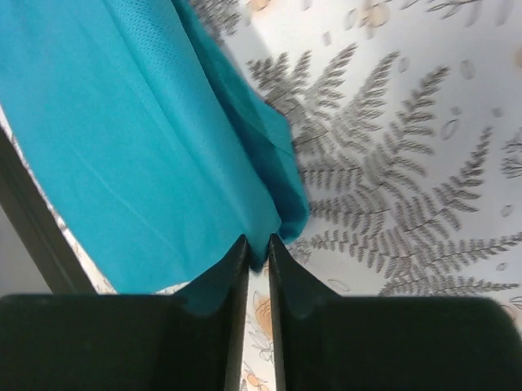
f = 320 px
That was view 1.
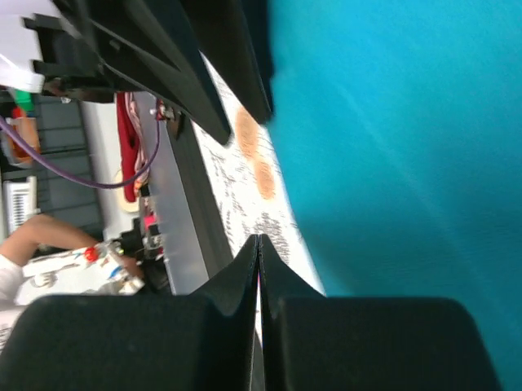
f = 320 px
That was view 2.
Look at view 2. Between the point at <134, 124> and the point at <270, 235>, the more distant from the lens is the point at <134, 124>.
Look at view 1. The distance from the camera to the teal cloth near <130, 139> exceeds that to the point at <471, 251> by 6.8 cm.
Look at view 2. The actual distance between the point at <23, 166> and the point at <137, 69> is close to 276.1 cm.
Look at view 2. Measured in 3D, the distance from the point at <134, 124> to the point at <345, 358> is 80.8 cm.
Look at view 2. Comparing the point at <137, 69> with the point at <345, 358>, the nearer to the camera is the point at <345, 358>.
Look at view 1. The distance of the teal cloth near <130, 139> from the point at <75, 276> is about 24.7 cm.
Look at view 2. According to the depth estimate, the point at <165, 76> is 15.3 cm from the camera.
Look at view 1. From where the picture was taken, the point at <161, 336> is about 3.6 cm away.
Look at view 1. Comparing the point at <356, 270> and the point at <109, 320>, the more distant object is the point at <356, 270>.
